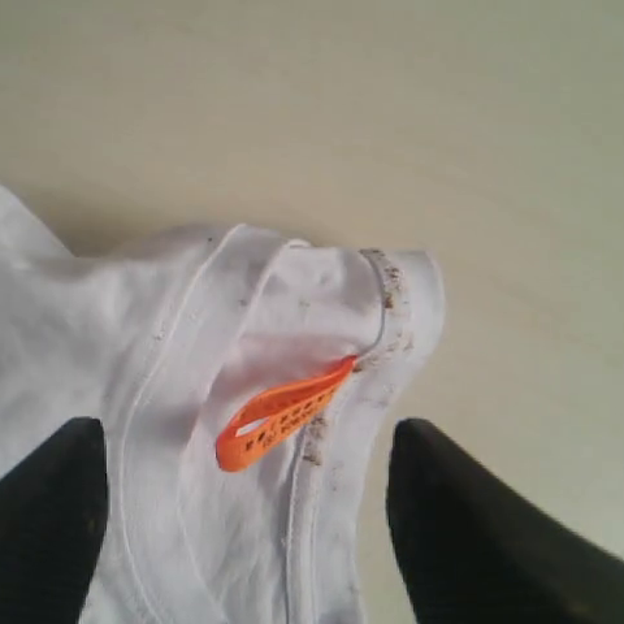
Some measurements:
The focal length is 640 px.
- gripper tip distance to the collar at [164, 326]: 67 millimetres.
